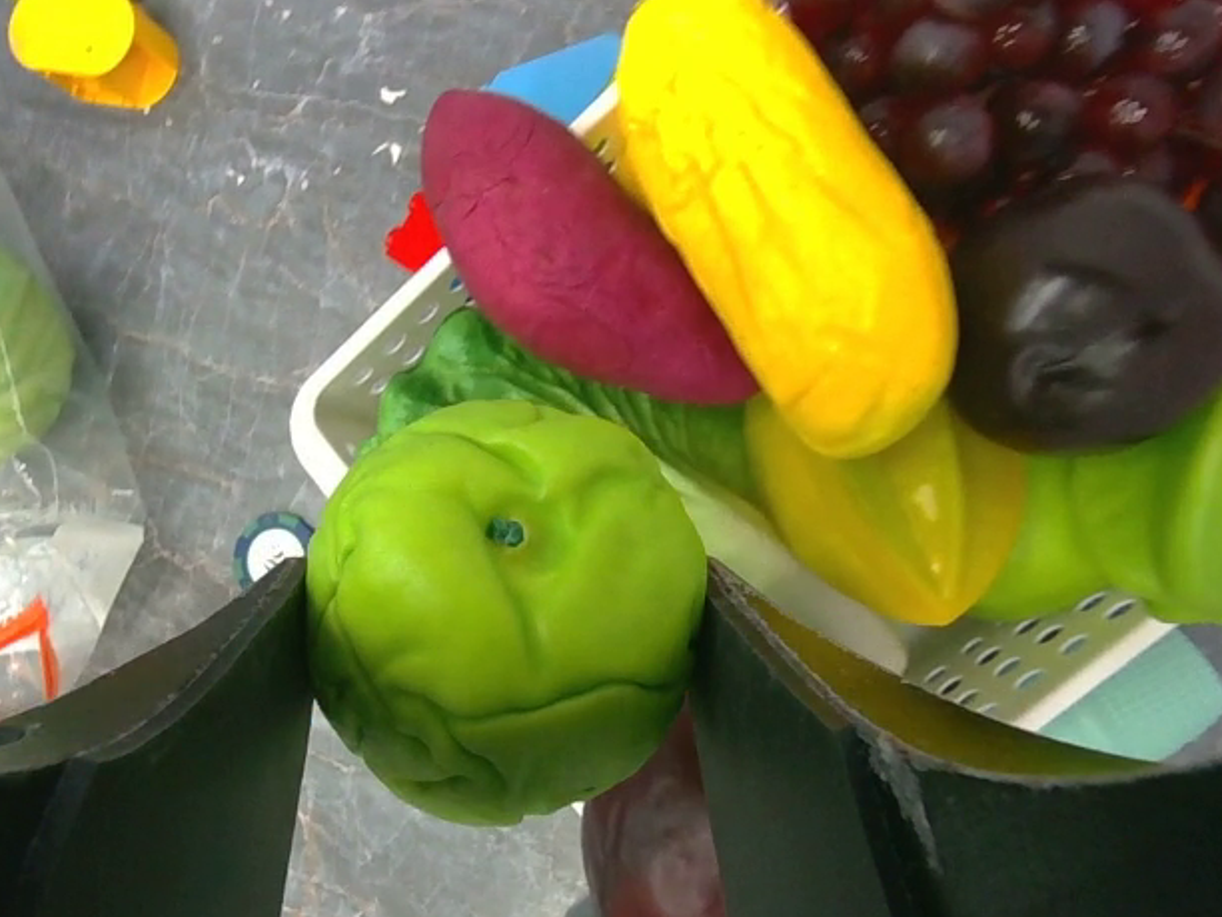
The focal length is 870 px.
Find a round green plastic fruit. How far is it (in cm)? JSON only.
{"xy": [508, 552], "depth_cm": 11.7}
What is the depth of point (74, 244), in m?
0.397
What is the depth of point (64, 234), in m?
0.398
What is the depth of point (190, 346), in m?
0.380
